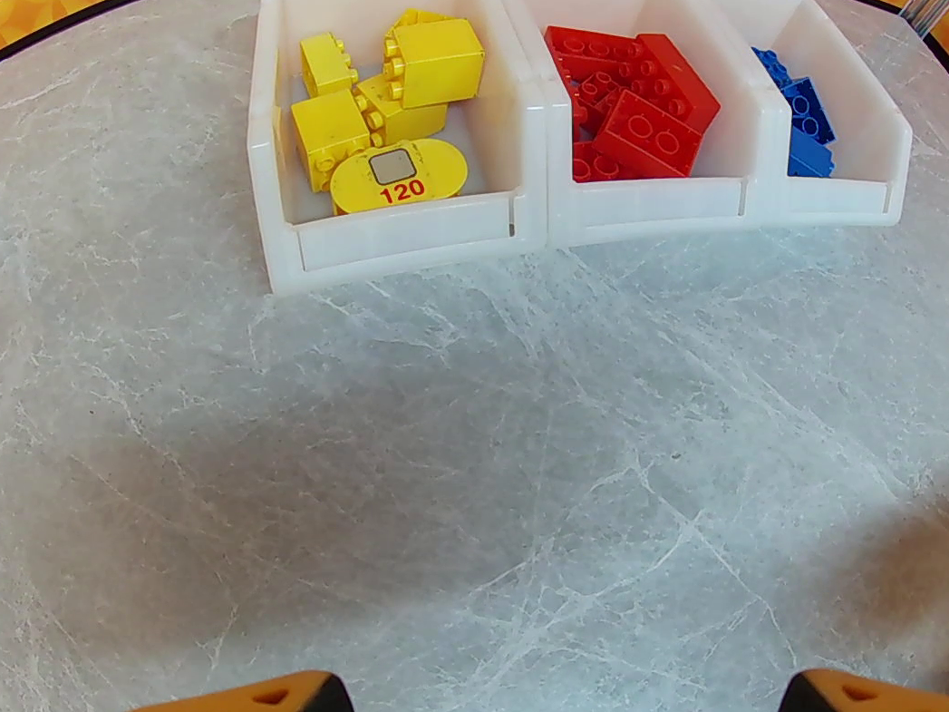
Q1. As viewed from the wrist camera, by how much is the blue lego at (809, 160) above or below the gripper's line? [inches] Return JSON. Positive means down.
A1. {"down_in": -2.5}

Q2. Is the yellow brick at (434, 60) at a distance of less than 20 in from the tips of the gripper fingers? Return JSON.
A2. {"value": true}

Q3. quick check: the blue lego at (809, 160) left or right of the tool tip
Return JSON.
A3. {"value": "right"}

